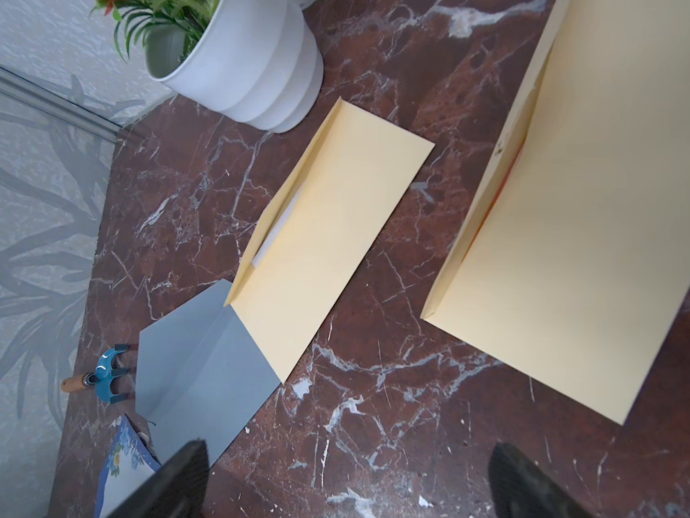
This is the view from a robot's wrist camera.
Lateral shift needed to align the end effector with the cream paper envelope in cm? Format: JSON Count left as positive. Answer: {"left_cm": -14.0}
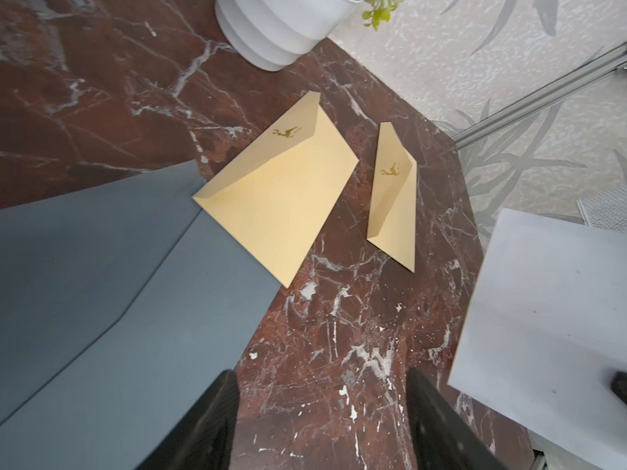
Lateral shift needed to align the end effector with the bigger yellow envelope located at <283, 203> in cm? Format: JSON Use signs: + is left. Answer: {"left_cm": 4.1}
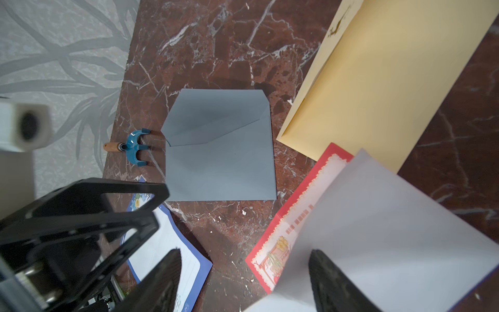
Lateral shift needed to align the end effector with the grey envelope located at <221, 162> in cm? Format: JSON Use signs: + is left. Answer: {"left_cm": 3.5}
